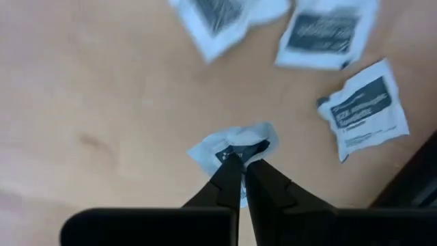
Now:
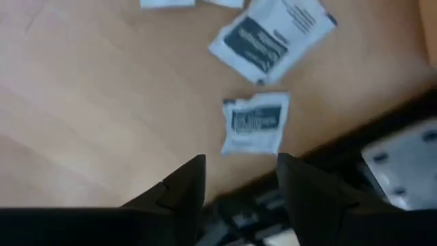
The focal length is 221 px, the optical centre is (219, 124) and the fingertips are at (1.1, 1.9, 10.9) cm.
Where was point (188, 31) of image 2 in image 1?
[251, 61]
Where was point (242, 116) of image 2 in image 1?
[343, 110]
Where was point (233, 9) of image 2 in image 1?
[282, 17]
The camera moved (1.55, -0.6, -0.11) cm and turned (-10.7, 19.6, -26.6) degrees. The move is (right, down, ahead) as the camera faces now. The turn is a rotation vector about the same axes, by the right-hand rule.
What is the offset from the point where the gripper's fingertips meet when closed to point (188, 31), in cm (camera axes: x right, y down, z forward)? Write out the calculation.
Same point in image 1: (251, 61)
Lens distortion: small
Corrected for the turn = (251, 61) rotated by (10.7, -19.6, 26.6) degrees = (213, 21)
Parallax in x = 213 − 188 = 25 px
Pixels from centre = 213 − 219 = -6 px
Depth = (focal length × move right − pixels from centre × move ahead) / parallax = (221 × 1.55 − (-6) × (-0.11)) / 25 = (342.55 − 0.66) / 25 = 341.89 / 25 = 13.7 cm
Right of the camera = (x − centre x) × depth / focal length = (188 − 219) × 13.7 / 221 = -1.9 cm
Down from the camera = (y − centre y) × depth / focal length = (31 − 124) × 13.7 / 221 = -5.8 cm
Offset = (right, down, depth) − fingertips = (-1.9, -5.8, 13.7) − (1.1, 1.9, 10.9) = (-3.0, -7.7, 2.8) cm
Is that point where the fingertips would close? no
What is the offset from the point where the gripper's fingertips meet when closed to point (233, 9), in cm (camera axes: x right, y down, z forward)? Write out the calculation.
Same point in image 1: (282, 17)
Lens distortion: small
Corrected for the turn = (282, 17) rotated by (10.7, -19.6, 26.6) degrees = (261, -3)
Parallax in x = 261 − 233 = 28 px
Pixels from centre = 261 − 219 = 42 px
Depth = (focal length × move right − pixels from centre × move ahead) / parallax = (221 × 1.55 − 42 × (-0.11)) / 28 = (342.55 − (-4.62)) / 28 = 347.17 / 28 = 12.4 cm
Right of the camera = (x − centre x) × depth / focal length = (233 − 219) × 12.4 / 221 = 0.8 cm
Down from the camera = (y − centre y) × depth / focal length = (9 − 124) × 12.4 / 221 = -6.5 cm
Offset = (right, down, depth) − fingertips = (0.8, -6.5, 12.4) − (1.1, 1.9, 10.9) = (-0.3, -8.4, 1.5) cm
Is that point where the fingertips would close? no
